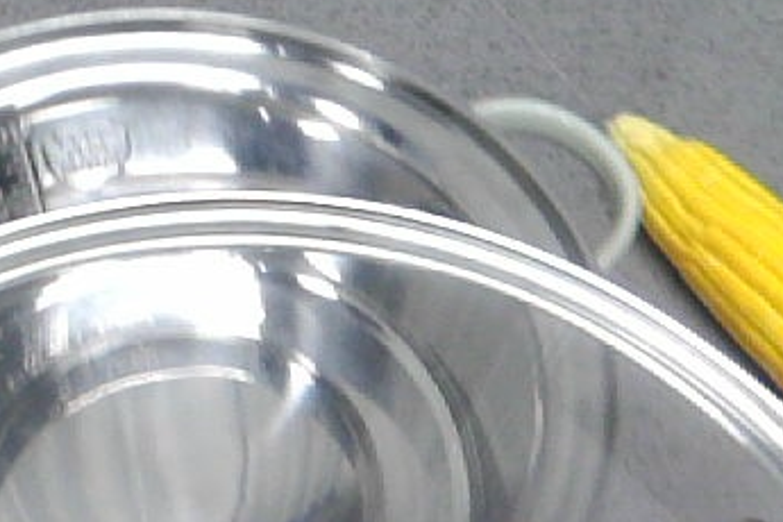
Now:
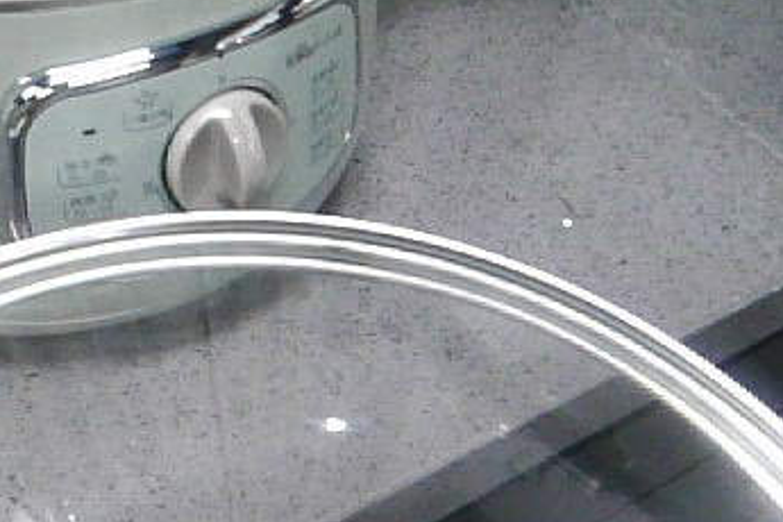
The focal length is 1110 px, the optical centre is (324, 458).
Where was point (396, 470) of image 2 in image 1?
out of view
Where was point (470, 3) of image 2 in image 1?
hidden
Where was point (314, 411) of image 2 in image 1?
out of view
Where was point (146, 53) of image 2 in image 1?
out of view
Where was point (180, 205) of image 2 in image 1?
out of view
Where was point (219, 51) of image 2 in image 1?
out of view
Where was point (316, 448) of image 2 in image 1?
out of view
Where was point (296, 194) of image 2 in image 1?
out of view
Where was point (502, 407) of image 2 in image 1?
out of view
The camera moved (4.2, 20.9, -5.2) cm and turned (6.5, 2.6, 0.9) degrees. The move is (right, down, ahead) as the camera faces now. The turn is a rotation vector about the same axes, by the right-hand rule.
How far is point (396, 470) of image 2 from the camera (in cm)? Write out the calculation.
Match in image 1: out of view, so can't triangulate
Depth: about 38.1 cm
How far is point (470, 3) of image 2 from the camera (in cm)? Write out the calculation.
Match in image 1: hidden, so can't triangulate
Depth: about 51.8 cm
